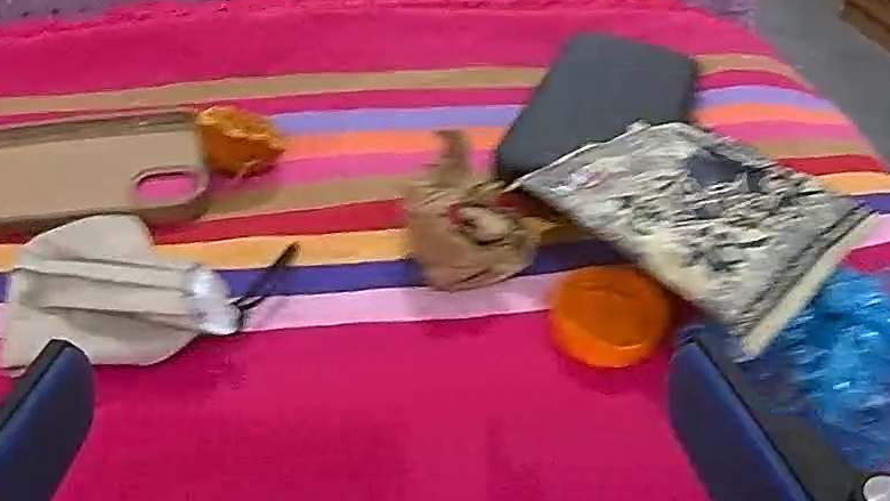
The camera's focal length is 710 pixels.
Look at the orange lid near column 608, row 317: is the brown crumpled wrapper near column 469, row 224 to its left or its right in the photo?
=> left
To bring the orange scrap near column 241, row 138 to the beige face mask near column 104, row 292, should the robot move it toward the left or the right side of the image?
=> left
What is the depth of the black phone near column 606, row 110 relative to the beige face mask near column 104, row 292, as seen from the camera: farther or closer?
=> farther
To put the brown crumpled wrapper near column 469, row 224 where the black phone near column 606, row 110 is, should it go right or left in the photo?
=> right
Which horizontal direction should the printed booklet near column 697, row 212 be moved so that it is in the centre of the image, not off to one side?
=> left
